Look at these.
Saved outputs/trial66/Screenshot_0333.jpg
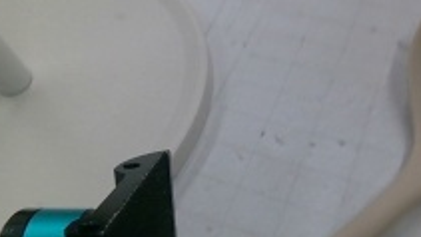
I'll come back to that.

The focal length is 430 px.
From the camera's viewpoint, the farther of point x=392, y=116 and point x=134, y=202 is point x=392, y=116.
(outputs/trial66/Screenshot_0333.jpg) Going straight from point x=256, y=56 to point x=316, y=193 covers 3.6 inches.
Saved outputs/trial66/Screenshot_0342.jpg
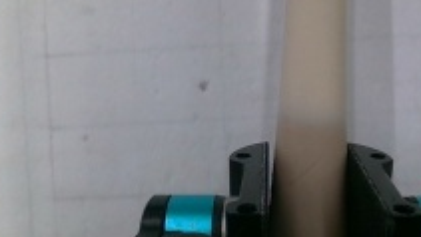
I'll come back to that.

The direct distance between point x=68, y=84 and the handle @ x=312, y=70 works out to 2.6 inches.
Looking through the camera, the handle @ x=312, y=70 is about 3.6 inches away.
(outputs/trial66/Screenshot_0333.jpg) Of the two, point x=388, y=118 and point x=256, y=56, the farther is point x=256, y=56.
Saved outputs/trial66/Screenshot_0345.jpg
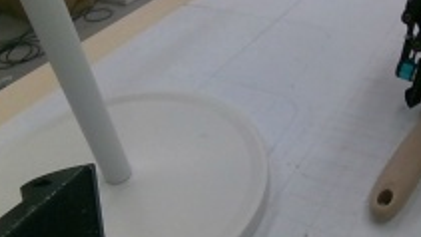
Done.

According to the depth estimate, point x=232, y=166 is 11.9 inches from the camera.
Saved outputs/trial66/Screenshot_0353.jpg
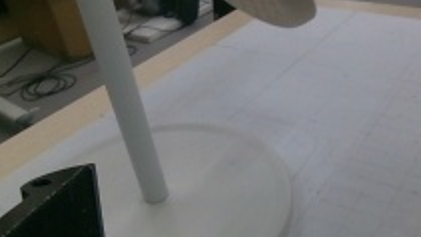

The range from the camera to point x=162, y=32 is 105.1 inches.
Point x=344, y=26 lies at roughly 24.6 inches from the camera.
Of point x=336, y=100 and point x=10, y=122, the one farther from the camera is point x=10, y=122.
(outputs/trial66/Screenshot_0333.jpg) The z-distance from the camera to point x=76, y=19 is 10.9 inches.
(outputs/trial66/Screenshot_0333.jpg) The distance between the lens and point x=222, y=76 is 9.6 inches.
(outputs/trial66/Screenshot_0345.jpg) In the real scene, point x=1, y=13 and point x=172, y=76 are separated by 98.9 inches, point to point.
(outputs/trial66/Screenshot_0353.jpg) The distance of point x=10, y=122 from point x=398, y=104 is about 69.5 inches.
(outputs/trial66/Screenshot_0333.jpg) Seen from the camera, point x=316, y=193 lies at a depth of 7.6 inches.
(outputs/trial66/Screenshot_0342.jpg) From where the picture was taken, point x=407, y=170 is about 4.2 inches away.
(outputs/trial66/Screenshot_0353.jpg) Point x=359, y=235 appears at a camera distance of 11.3 inches.
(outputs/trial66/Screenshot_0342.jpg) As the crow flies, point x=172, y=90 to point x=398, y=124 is 2.4 inches.
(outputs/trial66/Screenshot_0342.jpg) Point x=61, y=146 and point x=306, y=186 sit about 2.7 inches from each other.
